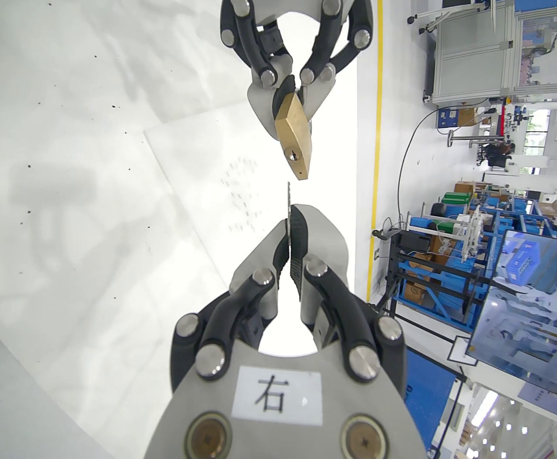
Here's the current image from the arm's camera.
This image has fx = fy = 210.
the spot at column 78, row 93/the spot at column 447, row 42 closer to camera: spot at column 78, row 93
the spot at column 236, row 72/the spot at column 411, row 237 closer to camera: spot at column 236, row 72
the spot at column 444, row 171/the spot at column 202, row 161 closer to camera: spot at column 202, row 161
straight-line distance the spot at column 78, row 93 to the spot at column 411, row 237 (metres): 2.5
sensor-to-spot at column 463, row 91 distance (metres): 2.2
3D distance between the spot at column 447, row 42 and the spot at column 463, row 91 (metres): 0.6
